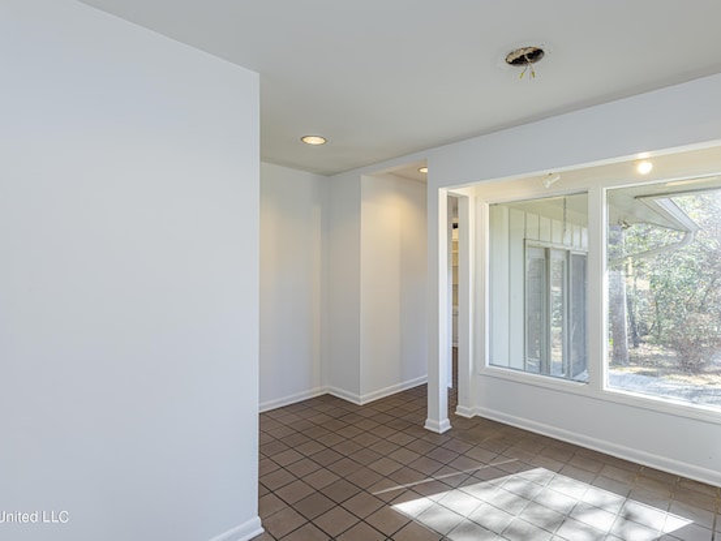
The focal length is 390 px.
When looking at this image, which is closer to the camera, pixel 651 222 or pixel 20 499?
pixel 20 499

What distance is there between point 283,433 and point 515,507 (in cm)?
191

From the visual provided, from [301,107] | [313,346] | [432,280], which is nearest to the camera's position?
[301,107]

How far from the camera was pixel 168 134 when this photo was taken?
5.85ft

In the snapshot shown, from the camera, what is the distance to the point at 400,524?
2.11 meters

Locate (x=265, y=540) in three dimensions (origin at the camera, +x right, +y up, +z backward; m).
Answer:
(-0.48, -1.36, -2.01)

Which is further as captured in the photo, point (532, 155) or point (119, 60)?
point (532, 155)

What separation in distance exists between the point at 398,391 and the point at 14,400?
11.8 feet

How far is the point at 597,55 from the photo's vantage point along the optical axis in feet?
5.96

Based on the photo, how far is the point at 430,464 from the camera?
9.04 ft

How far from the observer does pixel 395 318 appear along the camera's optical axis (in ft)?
14.7

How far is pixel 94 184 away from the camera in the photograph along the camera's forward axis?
159cm

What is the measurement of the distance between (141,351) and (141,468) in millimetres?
491

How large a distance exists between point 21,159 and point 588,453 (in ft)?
12.1

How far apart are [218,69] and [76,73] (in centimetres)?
60

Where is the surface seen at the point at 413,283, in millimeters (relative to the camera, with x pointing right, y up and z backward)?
(645, -155, -4693)

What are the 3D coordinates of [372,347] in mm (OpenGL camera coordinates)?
(132, -824, -4229)

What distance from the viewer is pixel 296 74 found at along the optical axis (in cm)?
208

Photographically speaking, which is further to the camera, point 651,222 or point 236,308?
point 651,222

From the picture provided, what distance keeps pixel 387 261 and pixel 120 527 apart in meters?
3.22

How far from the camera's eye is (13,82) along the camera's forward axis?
1.42 m

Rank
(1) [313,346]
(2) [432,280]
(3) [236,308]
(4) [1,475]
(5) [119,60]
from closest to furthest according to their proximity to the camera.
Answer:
1. (4) [1,475]
2. (5) [119,60]
3. (3) [236,308]
4. (2) [432,280]
5. (1) [313,346]

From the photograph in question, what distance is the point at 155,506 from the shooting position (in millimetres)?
1729
